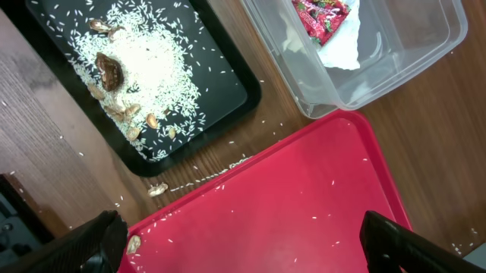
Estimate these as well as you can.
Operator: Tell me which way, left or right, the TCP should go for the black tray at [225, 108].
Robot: left
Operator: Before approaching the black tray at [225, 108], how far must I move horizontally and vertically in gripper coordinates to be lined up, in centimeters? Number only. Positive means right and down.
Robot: (-2.5, 4.2)
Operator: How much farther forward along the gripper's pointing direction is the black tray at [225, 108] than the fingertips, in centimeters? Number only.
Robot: 25.1
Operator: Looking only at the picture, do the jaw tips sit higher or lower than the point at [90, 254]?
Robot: higher
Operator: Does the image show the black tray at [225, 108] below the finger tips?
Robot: no
